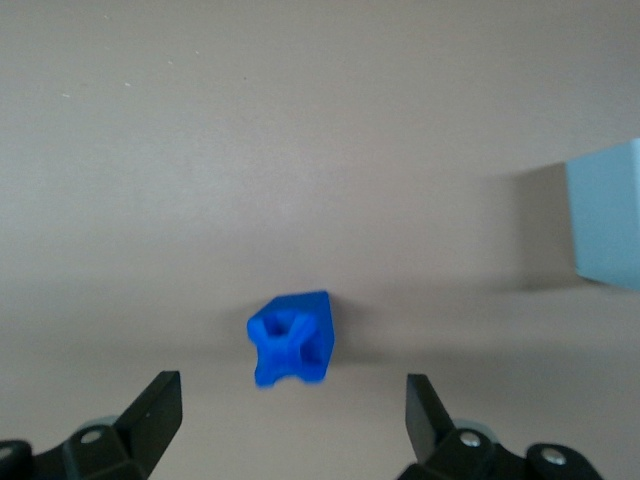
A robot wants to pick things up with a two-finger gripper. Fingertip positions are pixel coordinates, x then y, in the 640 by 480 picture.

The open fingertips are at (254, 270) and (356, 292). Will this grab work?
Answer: No

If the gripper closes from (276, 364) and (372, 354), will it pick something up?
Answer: No

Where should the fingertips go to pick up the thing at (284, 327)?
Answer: [[245, 342], [340, 333]]

